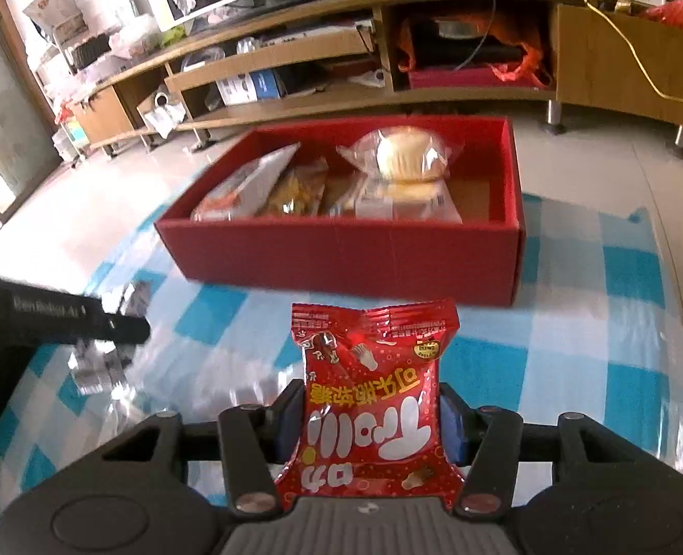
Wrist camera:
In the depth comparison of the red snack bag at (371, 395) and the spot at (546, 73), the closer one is the red snack bag at (371, 395).
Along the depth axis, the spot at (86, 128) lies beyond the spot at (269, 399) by 1195 millimetres.
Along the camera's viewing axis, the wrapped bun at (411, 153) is 304 millimetres out.
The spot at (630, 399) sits 177 millimetres from the camera.
